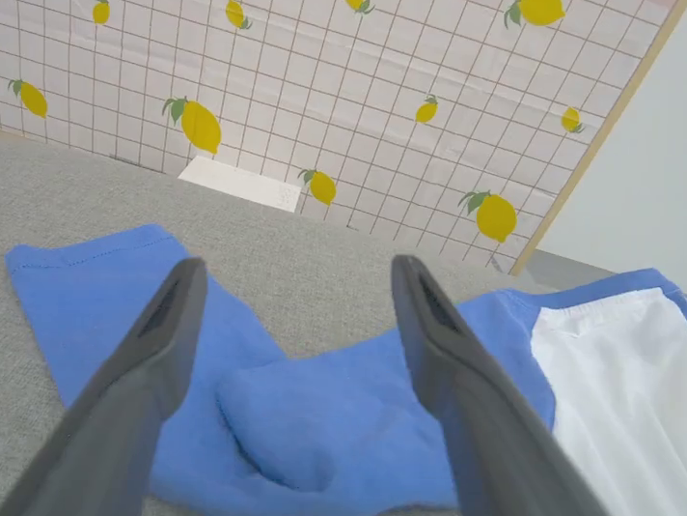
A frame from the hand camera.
From the surface at (154, 127) to the surface at (249, 509) it is 83.9cm.
The surface at (392, 149) lies at a distance from the surface at (202, 22) of about 40.3cm.
Measured point to point, the surface at (301, 451) and the surface at (605, 444) are 18.2cm apart.
